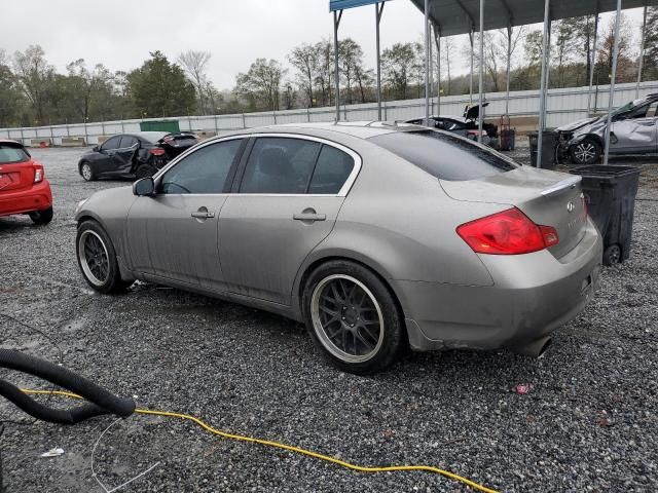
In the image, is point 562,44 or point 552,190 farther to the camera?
point 562,44

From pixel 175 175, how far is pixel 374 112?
28665mm

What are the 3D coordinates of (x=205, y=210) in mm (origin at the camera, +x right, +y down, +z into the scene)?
(-924, -272, 3900)

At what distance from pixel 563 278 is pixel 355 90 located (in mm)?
51790

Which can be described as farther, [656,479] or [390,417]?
[390,417]

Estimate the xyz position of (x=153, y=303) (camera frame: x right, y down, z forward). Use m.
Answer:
(-1.60, 0.52, 4.79)

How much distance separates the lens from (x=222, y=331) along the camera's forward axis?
4.07m

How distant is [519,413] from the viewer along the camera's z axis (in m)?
2.80

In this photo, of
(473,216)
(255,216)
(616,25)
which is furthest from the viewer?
(616,25)

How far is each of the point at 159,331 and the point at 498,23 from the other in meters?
19.0

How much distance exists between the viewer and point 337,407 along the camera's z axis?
9.64 feet

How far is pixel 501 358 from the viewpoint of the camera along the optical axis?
134 inches

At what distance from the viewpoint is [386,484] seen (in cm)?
231

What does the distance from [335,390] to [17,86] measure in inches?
3003

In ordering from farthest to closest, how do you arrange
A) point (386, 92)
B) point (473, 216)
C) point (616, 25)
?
point (386, 92), point (616, 25), point (473, 216)

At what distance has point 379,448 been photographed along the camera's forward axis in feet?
8.39

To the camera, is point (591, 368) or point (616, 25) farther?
point (616, 25)

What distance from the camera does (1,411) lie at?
3.05m

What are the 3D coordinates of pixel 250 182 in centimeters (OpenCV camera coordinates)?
(-57, -46, 376)

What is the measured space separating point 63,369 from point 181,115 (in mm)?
66016

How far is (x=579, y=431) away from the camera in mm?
2598

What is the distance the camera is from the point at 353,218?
121 inches

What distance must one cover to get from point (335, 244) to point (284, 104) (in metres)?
55.1
